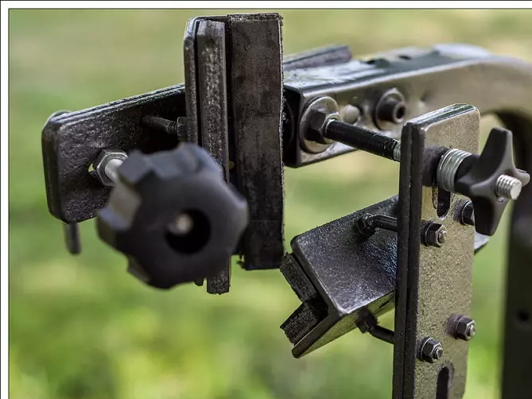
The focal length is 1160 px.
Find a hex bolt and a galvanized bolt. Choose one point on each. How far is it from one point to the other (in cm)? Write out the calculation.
Hex bolt: pixel (390, 109), depth: about 51.4 cm
Galvanized bolt: pixel (341, 131), depth: about 47.2 cm
Gap in the image plane: about 2.6 cm
Depth gap = 51.4 - 47.2 = 4.2 cm
Distance = sqrt(gap in the image plane^2 + depth gap^2) = sqrt(2.6^2 + 4.2^2) = 4.9 cm
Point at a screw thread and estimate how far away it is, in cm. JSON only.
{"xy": [362, 139], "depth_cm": 45.9}
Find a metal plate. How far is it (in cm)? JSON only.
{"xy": [430, 274], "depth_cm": 44.4}
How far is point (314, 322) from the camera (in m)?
0.44
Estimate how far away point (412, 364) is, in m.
0.45
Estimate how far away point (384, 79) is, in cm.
51.1
